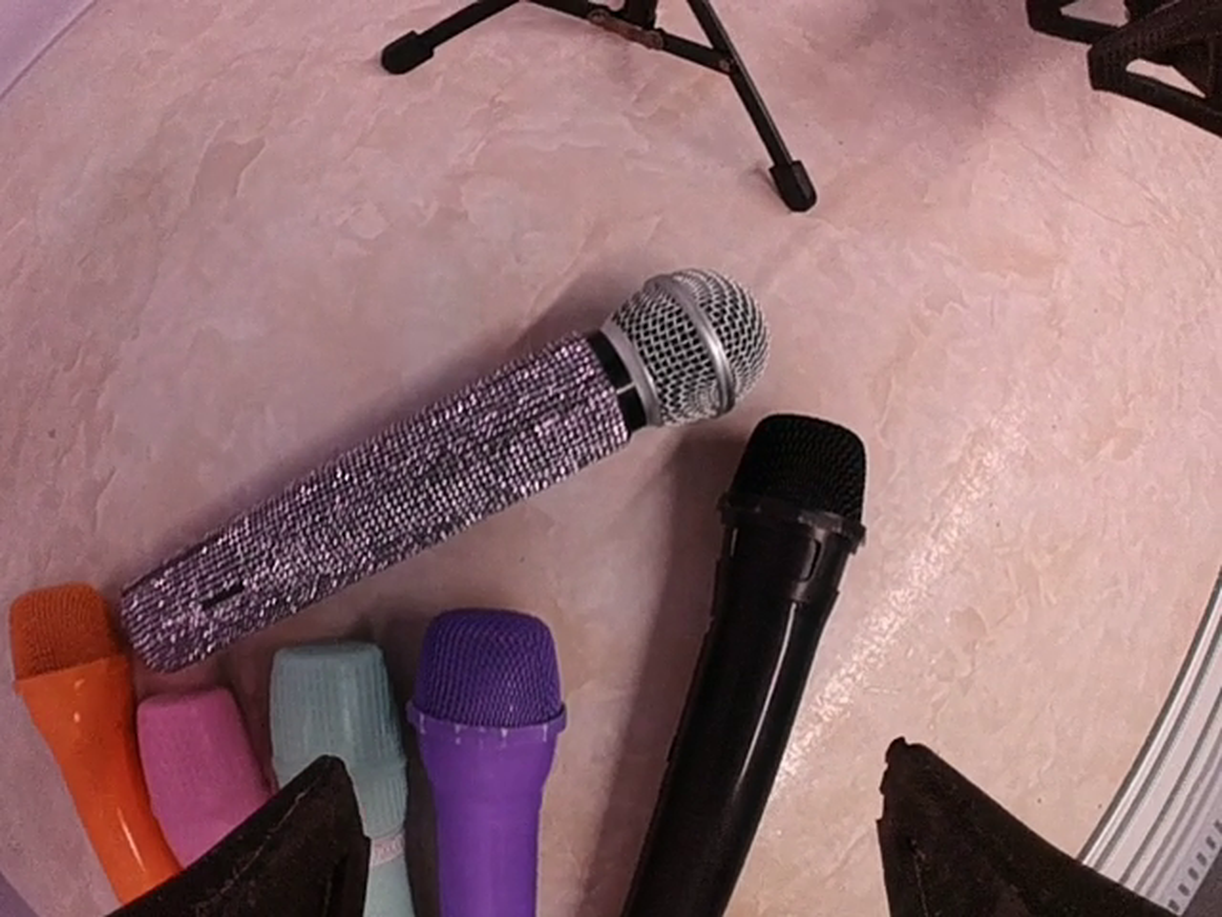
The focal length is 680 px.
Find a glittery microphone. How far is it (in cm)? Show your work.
Pixel: (673, 362)
Endpoints: (416, 416), (467, 524)
Size in the image = √((467 − 416)² + (524 − 416)²) = 119 px
True size ≈ 3.7 cm
Distance = focal length × true size ÷ size in the image = 680 × 3.7 ÷ 119 = 21.1 cm
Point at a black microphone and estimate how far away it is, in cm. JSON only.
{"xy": [791, 507], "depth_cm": 19.5}
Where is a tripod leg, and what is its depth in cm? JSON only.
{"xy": [413, 48], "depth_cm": 24.2}
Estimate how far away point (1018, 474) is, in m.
0.26
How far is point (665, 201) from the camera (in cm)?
25.6
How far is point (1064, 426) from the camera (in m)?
0.26
